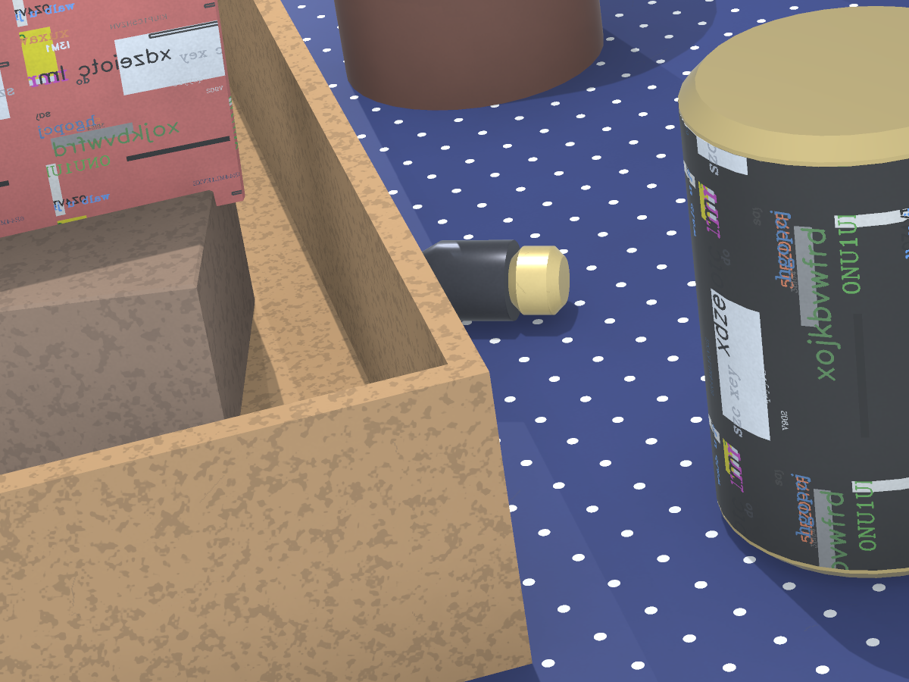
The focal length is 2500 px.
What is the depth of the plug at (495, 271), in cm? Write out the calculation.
Physical size ≈ 2.2 cm
Endpoints: (495, 240), (495, 320)
Size in pixels = 320 - 240 = 80 px
Depth = focal length × physical size / size in pixels = 2500 × 2.2 / 80 = 68.8 cm
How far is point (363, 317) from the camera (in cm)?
63.9
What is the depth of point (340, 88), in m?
0.837
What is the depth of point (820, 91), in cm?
52.6
